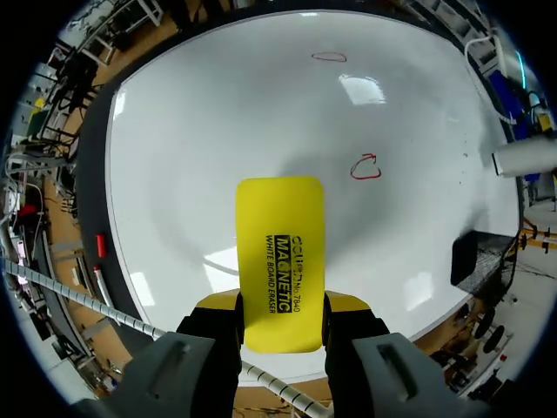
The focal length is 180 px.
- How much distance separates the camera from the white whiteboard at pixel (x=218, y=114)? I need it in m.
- The depth is 0.182m.
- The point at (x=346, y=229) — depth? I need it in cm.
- I'd estimate 18.0cm.
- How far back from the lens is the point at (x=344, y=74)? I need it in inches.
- The depth is 6.9in.
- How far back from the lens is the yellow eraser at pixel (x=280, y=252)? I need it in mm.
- I'd say 88mm.
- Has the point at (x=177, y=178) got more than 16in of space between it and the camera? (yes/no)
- no
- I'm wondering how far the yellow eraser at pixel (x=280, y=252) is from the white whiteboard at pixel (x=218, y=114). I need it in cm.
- Somewhere around 17.9cm.
